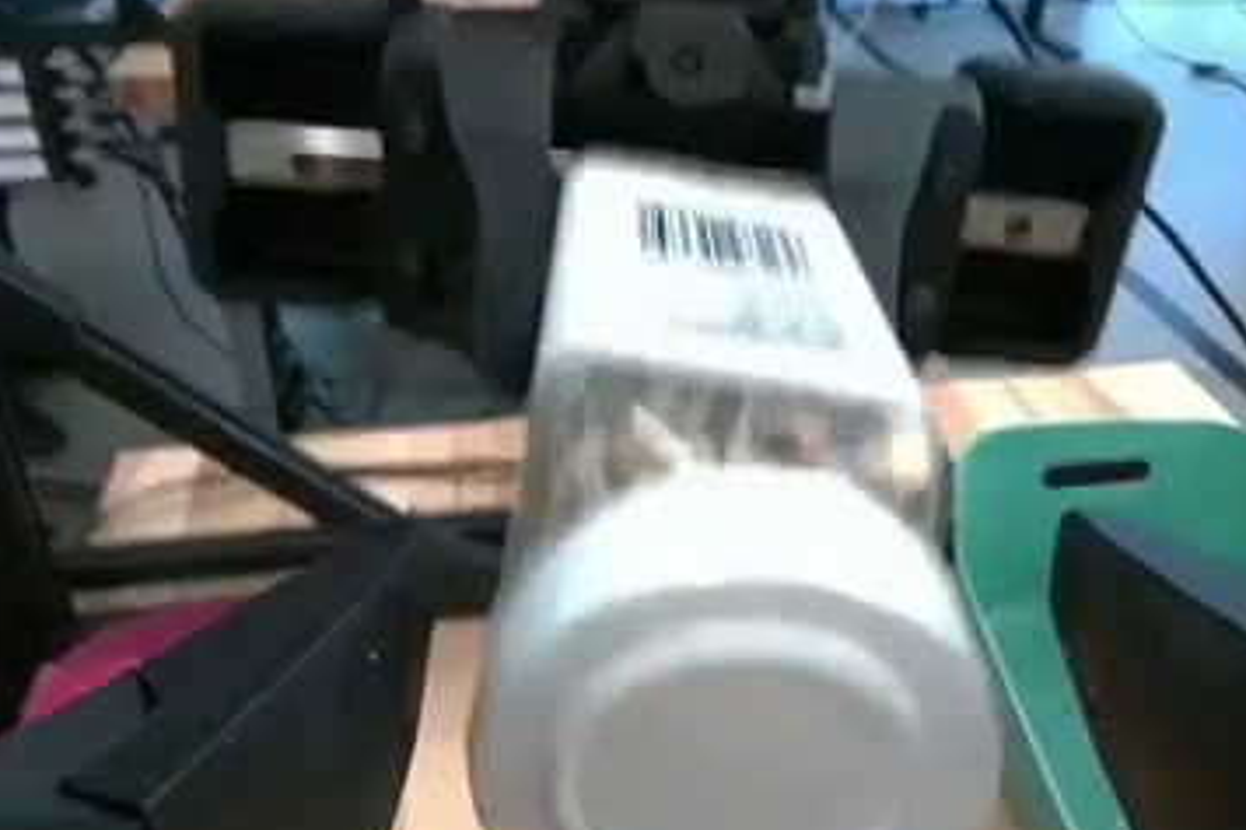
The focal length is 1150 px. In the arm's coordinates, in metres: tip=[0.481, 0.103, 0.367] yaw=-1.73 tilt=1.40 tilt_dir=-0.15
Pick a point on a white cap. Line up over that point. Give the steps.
White cap: pixel (736, 737)
Going straight down, the gripper lands at: (773, 581)
Gap right in the picture: about -0.005 m
Gap up in the picture: about -0.022 m
Picture right, in the arm's axes = (cos(yaw), sin(yaw)) = (cos(-1.73), sin(-1.73)) = (-0.159, -0.987)
Picture up, in the arm's axes = (-sin(yaw), cos(yaw)) = (0.987, -0.159)
Move = gap right * picture right + gap up * picture up = -0.005 * (-0.159, -0.987) + (-0.022) * (0.987, -0.159) = (-0.021, 0.008) m
Goal = tip + move = (0.481, 0.103) + (-0.021, 0.008) = (0.460, 0.111) m
Distance to move = sqrt((-0.021)^2 + 0.008^2) = 0.022 m
Already lined up (within 0.02 m)? 0.022 >= 0.02, so no
